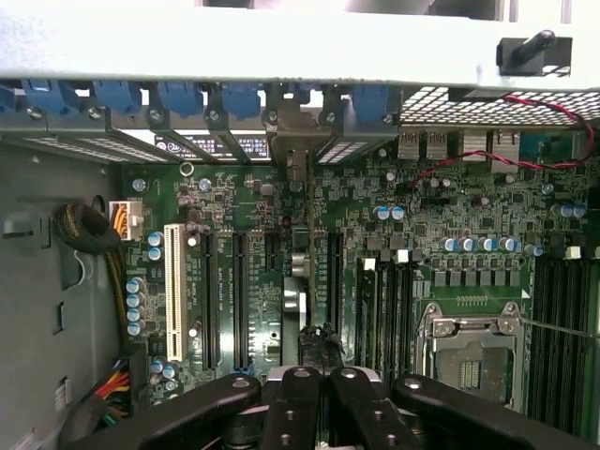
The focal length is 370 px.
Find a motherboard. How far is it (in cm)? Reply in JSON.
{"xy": [247, 257], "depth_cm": 24.1}
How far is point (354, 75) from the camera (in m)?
0.089
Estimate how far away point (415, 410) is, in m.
0.094
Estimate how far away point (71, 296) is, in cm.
19.1
